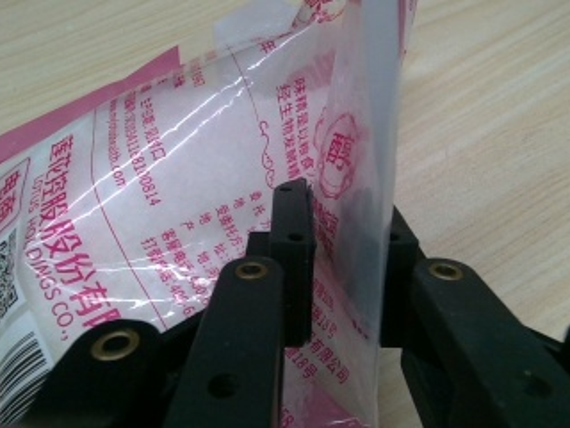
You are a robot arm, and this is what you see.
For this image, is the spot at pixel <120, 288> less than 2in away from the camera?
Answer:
no
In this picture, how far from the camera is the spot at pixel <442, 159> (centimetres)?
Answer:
13.6cm
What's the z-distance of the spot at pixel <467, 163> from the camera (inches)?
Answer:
5.3in
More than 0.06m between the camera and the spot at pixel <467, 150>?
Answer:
yes
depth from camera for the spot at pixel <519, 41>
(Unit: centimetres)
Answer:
16.0cm
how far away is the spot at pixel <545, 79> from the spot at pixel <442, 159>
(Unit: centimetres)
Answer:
5.9cm
